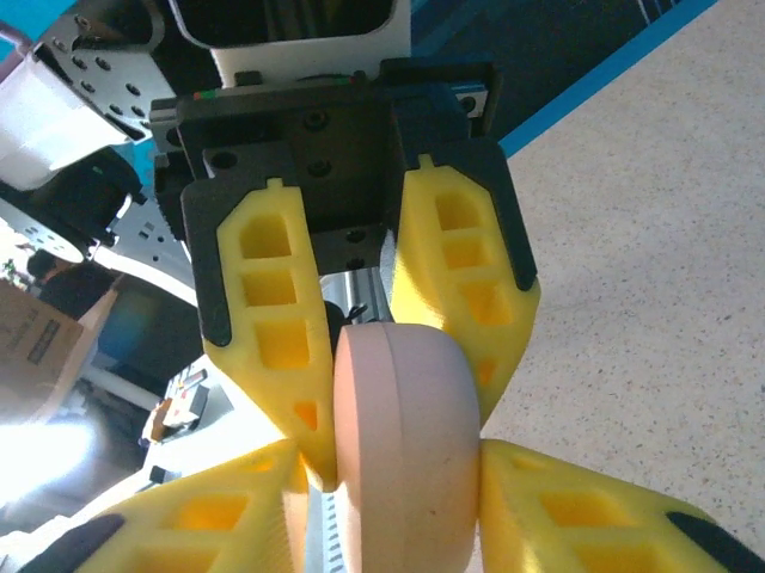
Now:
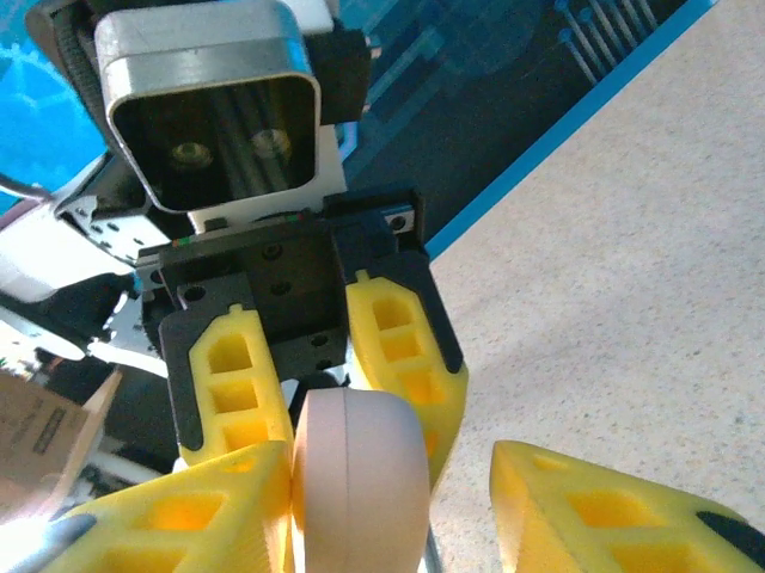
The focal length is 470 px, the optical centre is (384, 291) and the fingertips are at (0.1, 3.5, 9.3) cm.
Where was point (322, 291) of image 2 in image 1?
[369, 178]
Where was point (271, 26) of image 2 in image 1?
out of view
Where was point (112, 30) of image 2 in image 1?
out of view
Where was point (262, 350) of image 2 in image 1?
[303, 236]
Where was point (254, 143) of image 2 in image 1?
out of view
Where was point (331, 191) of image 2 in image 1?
[392, 54]
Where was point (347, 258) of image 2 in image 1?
[409, 138]
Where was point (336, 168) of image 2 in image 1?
[405, 20]
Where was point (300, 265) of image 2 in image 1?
[348, 142]
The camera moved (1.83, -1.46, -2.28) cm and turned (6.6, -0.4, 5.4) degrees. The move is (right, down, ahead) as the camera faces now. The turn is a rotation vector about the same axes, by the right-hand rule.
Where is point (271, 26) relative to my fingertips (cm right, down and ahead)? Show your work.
In image 1: out of view, so can't triangulate
Depth ≈ 9.4 cm
Right of the camera = (x - centre x) × depth / focal length = (271 - 384) × 9.4 / 470 = -2.3 cm
Down from the camera = (y - centre y) × depth / focal length = (26 - 291) × 9.4 / 470 = -5.3 cm
Offset = (right, down, depth) - fingertips = (-2.3, -5.3, 9.4) - (0.1, 3.5, 9.3) = (-2.4, -8.8, 0.1) cm
Between the fingers? no
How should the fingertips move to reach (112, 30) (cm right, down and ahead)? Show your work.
In image 1: out of view, so can't triangulate
Depth ≈ 8.9 cm
Right of the camera = (x - centre x) × depth / focal length = (112 - 384) × 8.9 / 470 = -5.2 cm
Down from the camera = (y - centre y) × depth / focal length = (30 - 291) × 8.9 / 470 = -4.9 cm
Offset = (right, down, depth) - fingertips = (-5.2, -4.9, 8.9) - (0.1, 3.5, 9.3) = (-5.3, -8.4, -0.4) cm
Between the fingers? no
